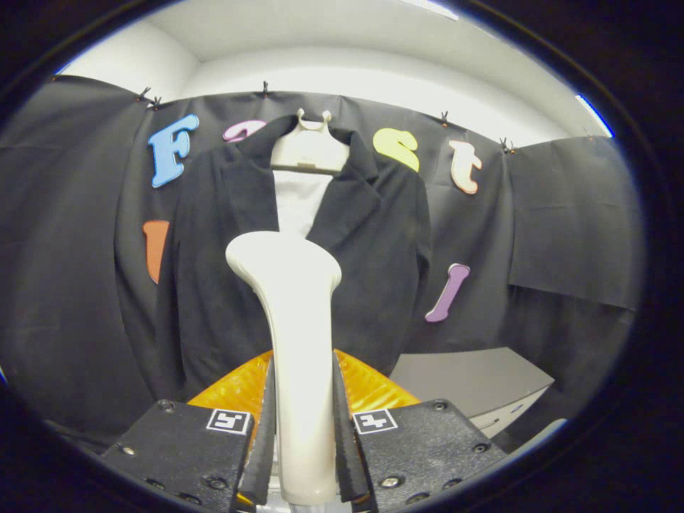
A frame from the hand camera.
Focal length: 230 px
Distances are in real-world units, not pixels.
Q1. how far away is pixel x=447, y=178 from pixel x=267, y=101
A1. around 80.7 cm

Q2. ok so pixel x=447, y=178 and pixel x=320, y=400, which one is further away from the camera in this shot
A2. pixel x=447, y=178

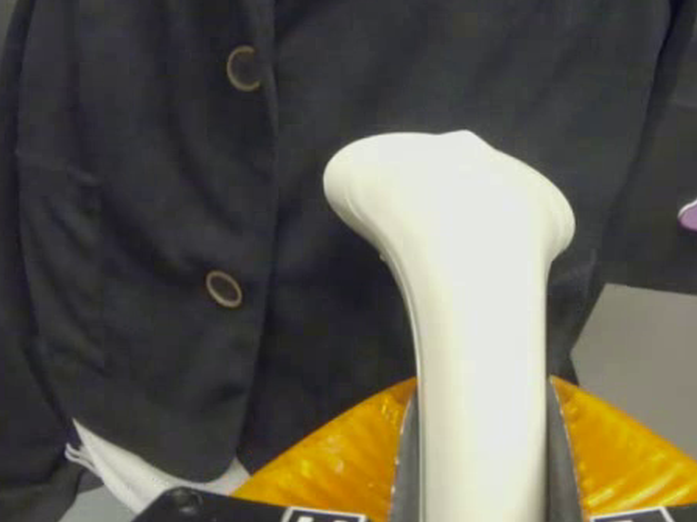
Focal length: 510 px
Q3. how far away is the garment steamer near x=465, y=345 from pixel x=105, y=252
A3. around 23.7 cm

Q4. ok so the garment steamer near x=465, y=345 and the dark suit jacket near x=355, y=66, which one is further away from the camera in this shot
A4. the dark suit jacket

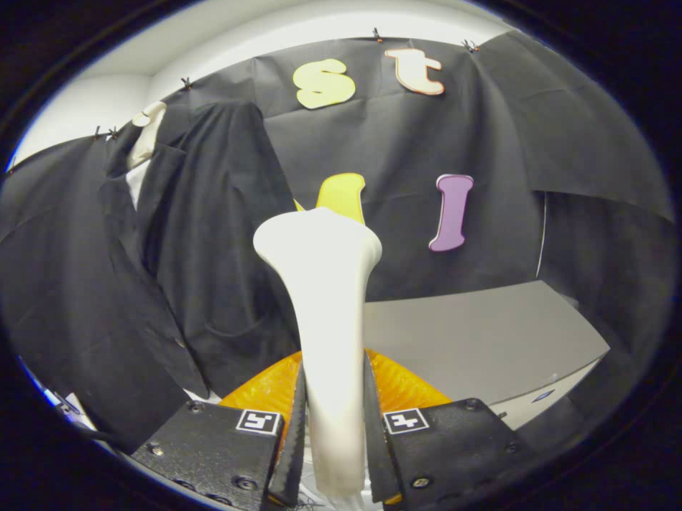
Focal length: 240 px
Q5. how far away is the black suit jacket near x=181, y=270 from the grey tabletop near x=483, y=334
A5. around 49.7 cm

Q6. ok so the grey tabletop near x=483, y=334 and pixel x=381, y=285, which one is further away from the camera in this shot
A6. pixel x=381, y=285

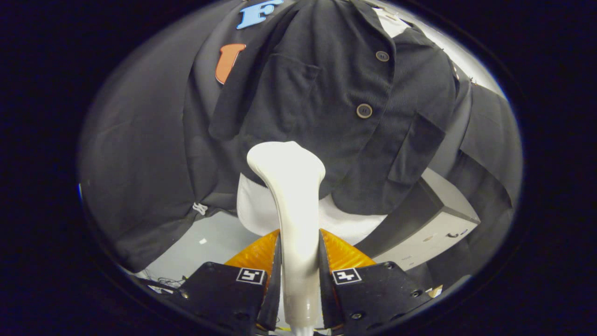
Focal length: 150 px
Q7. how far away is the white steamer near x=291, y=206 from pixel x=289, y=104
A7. around 15.6 cm

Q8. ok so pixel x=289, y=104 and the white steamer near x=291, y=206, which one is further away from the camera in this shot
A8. pixel x=289, y=104

